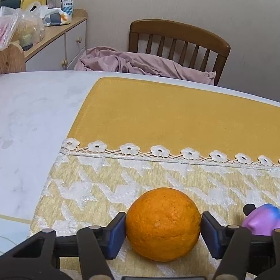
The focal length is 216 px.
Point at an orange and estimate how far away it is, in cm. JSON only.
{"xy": [163, 228], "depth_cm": 12.4}
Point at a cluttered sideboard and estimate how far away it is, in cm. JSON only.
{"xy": [56, 31], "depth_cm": 52.8}
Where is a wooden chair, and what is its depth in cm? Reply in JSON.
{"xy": [181, 31], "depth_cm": 80.2}
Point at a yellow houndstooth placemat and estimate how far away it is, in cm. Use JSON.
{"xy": [194, 180], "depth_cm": 22.3}
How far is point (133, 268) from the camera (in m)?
0.15
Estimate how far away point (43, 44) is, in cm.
42.6
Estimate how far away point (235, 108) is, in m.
0.34
